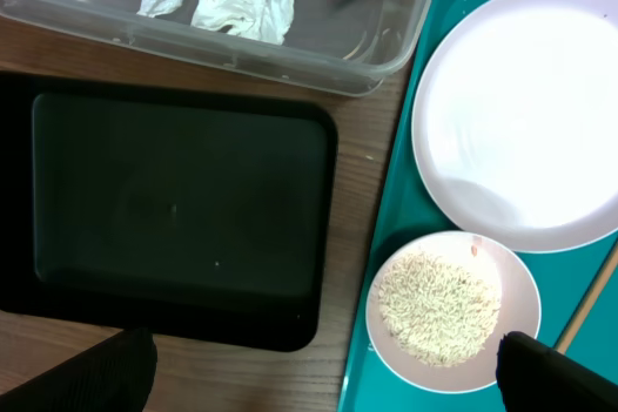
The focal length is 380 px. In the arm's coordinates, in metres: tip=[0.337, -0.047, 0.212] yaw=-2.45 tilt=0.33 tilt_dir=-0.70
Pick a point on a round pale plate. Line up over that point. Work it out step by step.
Round pale plate: pixel (495, 263)
Going straight down, the gripper lands at: (343, 218)
Gap right in the image ≈ 0.118 m
Gap up in the image ≈ -0.030 m
Image right, in the arm's axes = (cos(yaw), sin(yaw)) = (cos(-2.45), sin(-2.45)) = (-0.770, -0.638)
Image up, in the arm's axes = (-sin(yaw), cos(yaw)) = (0.638, -0.770)
Move = gap right × image right + gap up × image up = 0.118 × (-0.770, -0.638) + (-0.030) × (0.638, -0.770) = (-0.110, -0.052) m
New position = tip + move = (0.337, -0.047) + (-0.110, -0.052) = (0.227, -0.099) m
Distance to move = √((-0.110)² + (-0.052)²) = 0.122 m
Lined up before moving (within 0.02 m)? 0.122 ≥ 0.02, so no
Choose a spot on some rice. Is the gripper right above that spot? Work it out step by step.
Rice: pixel (440, 304)
Going straight down, the gripper lands at: (343, 218)
Gap right in the image ≈ 0.077 m
Gap up in the image ≈ -0.064 m
Image right, in the arm's axes = (cos(yaw), sin(yaw)) = (cos(-2.45), sin(-2.45)) = (-0.770, -0.638)
Image up, in the arm's axes = (-sin(yaw), cos(yaw)) = (0.638, -0.770)
Move = gap right × image right + gap up × image up = 0.077 × (-0.770, -0.638) + (-0.064) × (0.638, -0.770) = (-0.100, 0.000) m
New position = tip + move = (0.337, -0.047) + (-0.100, 0.000) = (0.237, -0.047) m
Distance to move = √((-0.100)² + 0.000²) = 0.100 m
Lined up (within 0.02 m)? 0.100 ≥ 0.02, so no
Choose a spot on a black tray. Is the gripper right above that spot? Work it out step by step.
Black tray: pixel (155, 187)
Going straight down, the gripper lands at: (343, 218)
Gap right in the image ≈ -0.156 m
Gap up in the image ≈ 0.022 m
Image right, in the arm's axes = (cos(yaw), sin(yaw)) = (cos(-2.45), sin(-2.45)) = (-0.770, -0.638)
Image up, in the arm's axes = (-sin(yaw), cos(yaw)) = (0.638, -0.770)
Move = gap right × image right + gap up × image up = -0.156 × (-0.770, -0.638) + 0.022 × (0.638, -0.770) = (0.134, 0.083) m
New position = tip + move = (0.337, -0.047) + (0.134, 0.083) = (0.471, 0.036) m
Distance to move = √(0.134² + 0.083²) = 0.158 m
Lined up (within 0.02 m)? 0.158 ≥ 0.02, so no
